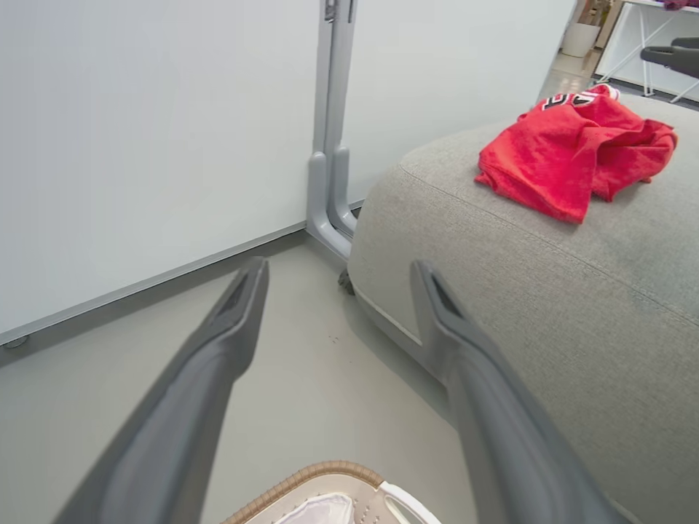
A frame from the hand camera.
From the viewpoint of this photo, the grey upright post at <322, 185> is 750 millimetres away.
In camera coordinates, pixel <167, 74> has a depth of 451 millimetres.
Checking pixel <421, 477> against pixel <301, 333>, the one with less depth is pixel <421, 477>.
